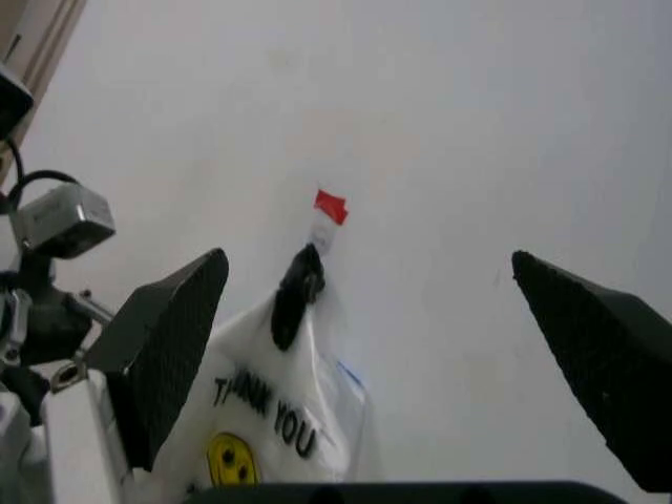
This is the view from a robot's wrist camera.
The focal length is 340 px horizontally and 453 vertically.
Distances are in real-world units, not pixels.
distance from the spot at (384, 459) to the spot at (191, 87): 62.4 cm.
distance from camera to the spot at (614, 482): 38.7 cm.
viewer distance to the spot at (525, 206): 47.1 cm.
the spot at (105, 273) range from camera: 65.8 cm.
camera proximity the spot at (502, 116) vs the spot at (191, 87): The spot at (502, 116).
